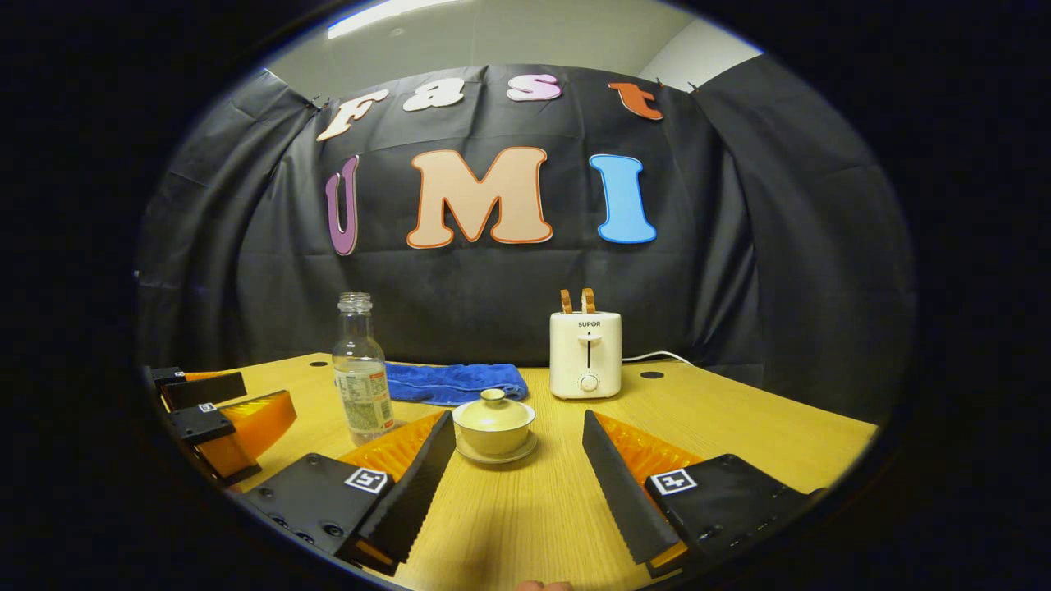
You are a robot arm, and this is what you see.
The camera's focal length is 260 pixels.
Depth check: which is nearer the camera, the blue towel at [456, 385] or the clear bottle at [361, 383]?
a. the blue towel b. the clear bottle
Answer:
b
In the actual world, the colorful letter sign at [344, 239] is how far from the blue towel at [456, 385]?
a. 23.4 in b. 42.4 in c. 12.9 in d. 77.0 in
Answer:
a
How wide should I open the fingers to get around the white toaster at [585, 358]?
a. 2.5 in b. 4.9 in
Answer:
b
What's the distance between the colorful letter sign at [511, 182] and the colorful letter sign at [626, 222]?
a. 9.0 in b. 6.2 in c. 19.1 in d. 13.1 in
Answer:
d
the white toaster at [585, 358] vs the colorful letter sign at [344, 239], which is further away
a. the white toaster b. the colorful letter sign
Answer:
b
